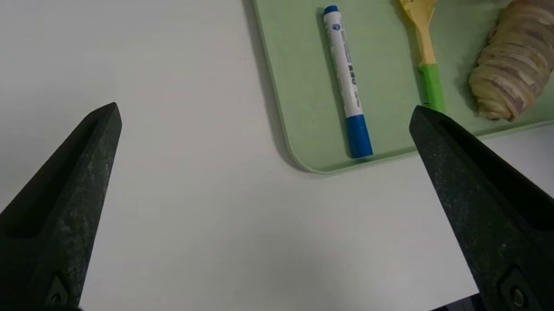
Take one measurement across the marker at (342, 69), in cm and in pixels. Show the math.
Actual size ≈ 14.3 cm
Edges: (328, 6), (363, 157)
Apparent size = √((363 - 328)² + (157 - 6)²) = 155 px
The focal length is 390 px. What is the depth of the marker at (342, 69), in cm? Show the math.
Depth = focal length · actual size / apparent size = 390 · 14.3 / 155 = 36.0 cm
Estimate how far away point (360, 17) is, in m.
0.387
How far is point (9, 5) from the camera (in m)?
0.312
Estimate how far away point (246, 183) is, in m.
0.331
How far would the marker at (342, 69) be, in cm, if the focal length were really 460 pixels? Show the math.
Depth = focal length · actual size / apparent size = 460 · 14.3 / 155 = 42.4 cm
